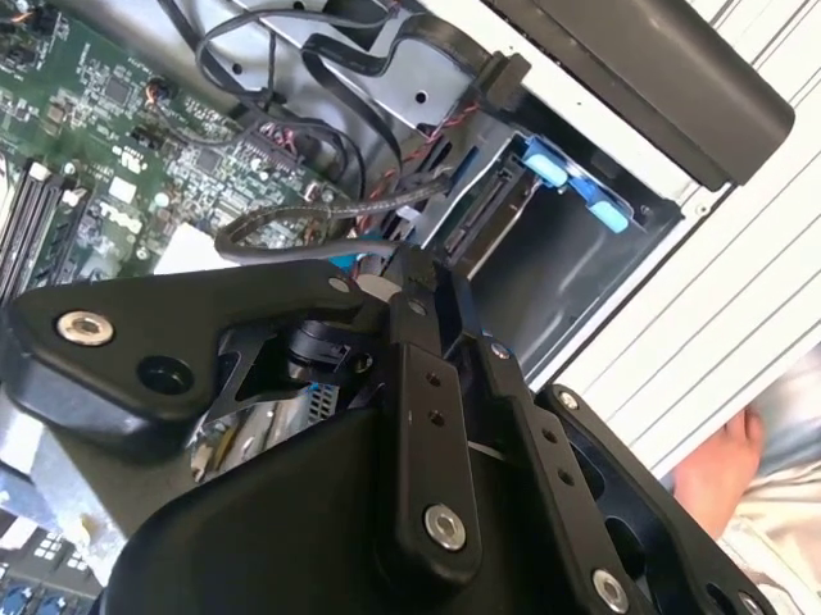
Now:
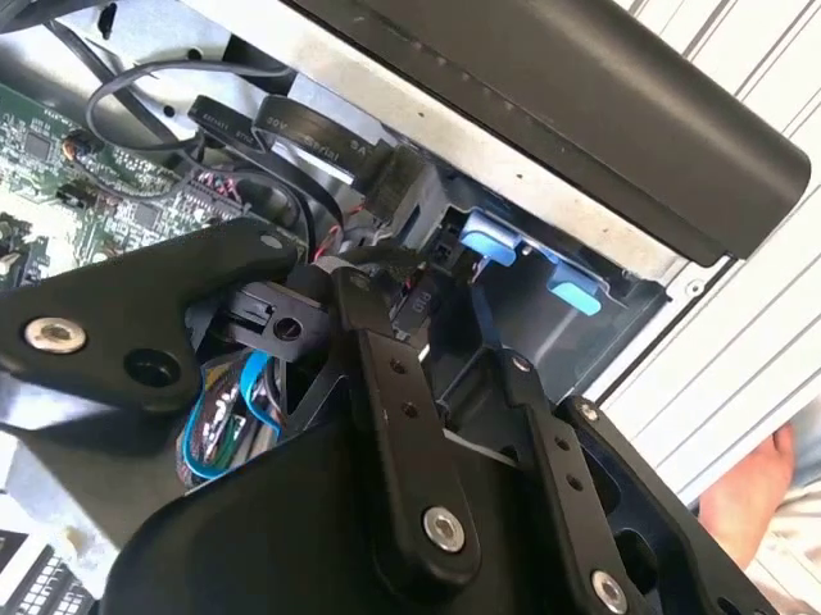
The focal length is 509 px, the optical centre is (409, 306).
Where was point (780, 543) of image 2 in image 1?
[745, 524]
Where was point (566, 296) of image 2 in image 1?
[600, 214]
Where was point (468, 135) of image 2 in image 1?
[542, 65]
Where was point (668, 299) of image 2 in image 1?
[682, 217]
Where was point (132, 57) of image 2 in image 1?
[245, 4]
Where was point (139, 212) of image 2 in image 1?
[201, 158]
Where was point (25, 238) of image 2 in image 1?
[92, 176]
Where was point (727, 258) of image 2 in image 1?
[730, 184]
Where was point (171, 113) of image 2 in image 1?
[238, 71]
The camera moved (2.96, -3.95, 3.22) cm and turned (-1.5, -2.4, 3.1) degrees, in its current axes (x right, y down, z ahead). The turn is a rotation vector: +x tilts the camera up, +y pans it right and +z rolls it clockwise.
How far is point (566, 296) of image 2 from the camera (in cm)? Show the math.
Same point in image 1: (600, 214)
Lens distortion: small
With the camera's turn undone = (600, 214) rotated by (1.5, 2.4, -3.1) degrees = (620, 187)
Disparity in y = 187 - 296 = -109 px
Pixels from centre = 187 - 306 = -119 px
Depth = (focal length * move down - pixels from centre * move ahead) / disparity = (509 * (-3.95) - (-119) * 3.22) / (-109) = (-2010.55 - (-383.18)) / (-109) = -1627.37 / (-109) = 14.9 cm
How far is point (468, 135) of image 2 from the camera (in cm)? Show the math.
Same point in image 1: (542, 65)
Lens distortion: small
With the camera's turn undone = (542, 65) rotated by (1.5, 2.4, -3.1) degrees = (553, 38)
Disparity in y = 38 - 135 = -97 px
Pixels from centre = 38 - 306 = -268 px
Depth = (focal length * move down - pixels from centre * move ahead) / disparity = (509 * (-3.95) - (-268) * 3.22) / (-97) = (-2010.55 - (-862.96)) / (-97) = -1147.59 / (-97) = 11.8 cm
